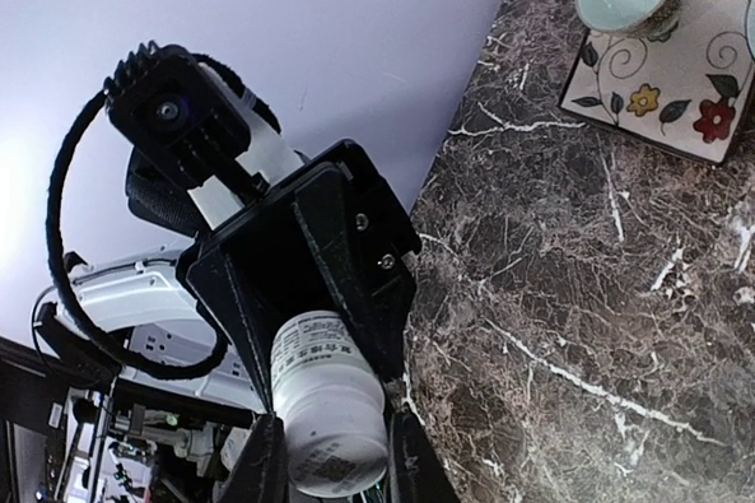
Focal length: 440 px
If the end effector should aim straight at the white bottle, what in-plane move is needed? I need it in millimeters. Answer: left by 2 and up by 9
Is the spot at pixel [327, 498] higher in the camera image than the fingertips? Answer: no
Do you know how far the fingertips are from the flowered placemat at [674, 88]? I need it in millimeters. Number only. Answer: 375
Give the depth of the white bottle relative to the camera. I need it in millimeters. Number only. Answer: 94
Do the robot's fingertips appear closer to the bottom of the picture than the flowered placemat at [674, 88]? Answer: yes
